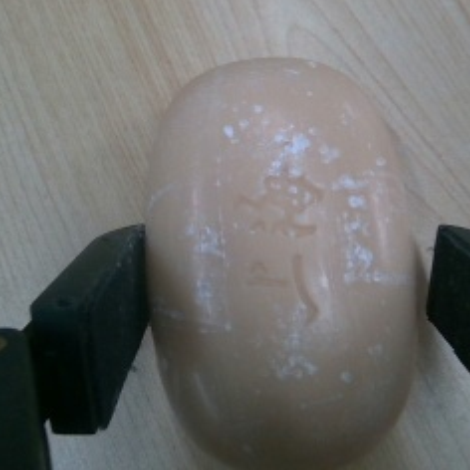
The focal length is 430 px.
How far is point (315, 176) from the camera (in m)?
0.075
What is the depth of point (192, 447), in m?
0.104
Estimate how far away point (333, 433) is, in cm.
7.3
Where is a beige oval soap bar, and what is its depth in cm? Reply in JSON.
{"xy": [279, 251], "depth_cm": 7.3}
